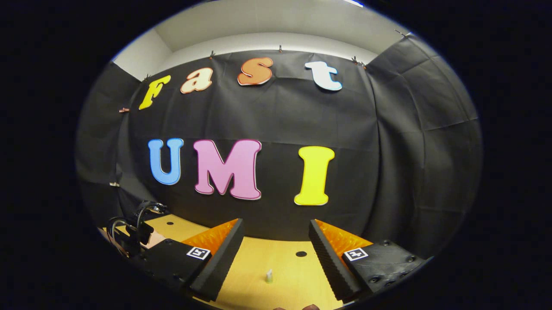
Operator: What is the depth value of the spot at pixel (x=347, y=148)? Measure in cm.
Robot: 59.0 cm.
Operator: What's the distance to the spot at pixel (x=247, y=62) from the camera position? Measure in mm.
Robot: 621 mm.
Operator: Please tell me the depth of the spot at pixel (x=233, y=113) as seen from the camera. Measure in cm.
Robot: 61.1 cm.
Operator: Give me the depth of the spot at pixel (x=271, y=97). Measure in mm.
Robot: 606 mm.
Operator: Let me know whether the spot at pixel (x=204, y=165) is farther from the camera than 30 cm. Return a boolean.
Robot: True
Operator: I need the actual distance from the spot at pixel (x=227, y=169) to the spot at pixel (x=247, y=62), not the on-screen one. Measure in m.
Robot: 0.725 m.
